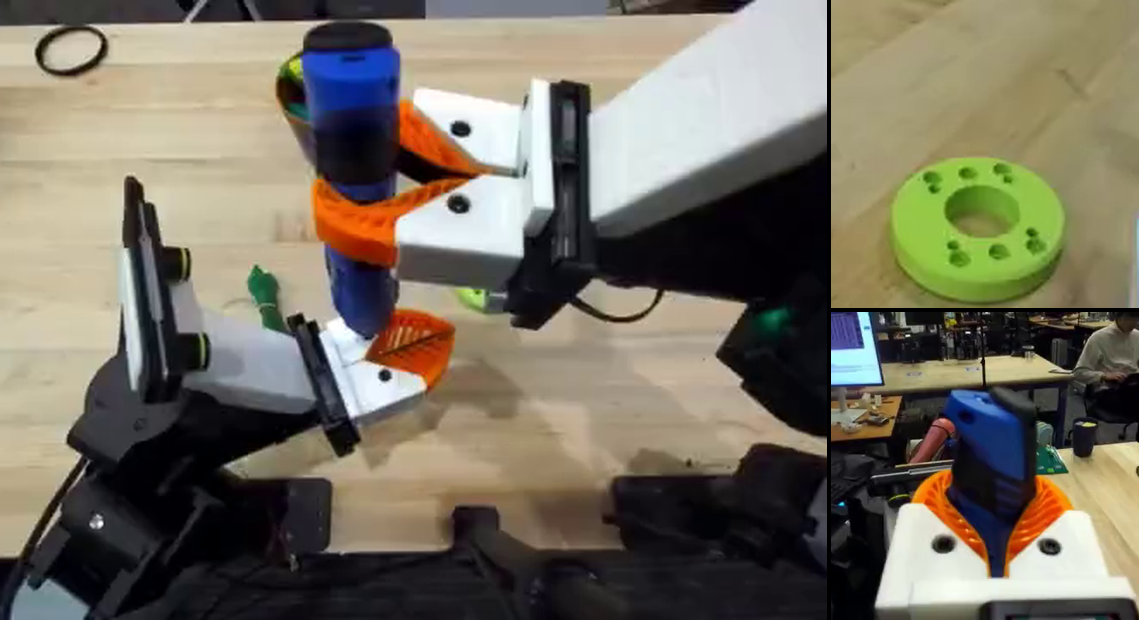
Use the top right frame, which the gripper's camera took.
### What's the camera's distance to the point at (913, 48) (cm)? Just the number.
48.3

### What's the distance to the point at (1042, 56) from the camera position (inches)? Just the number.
19.4

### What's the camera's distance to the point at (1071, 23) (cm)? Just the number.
53.1

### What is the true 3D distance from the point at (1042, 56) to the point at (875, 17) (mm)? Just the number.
121

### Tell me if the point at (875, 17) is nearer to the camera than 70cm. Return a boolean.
true

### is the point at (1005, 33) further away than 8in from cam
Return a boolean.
true

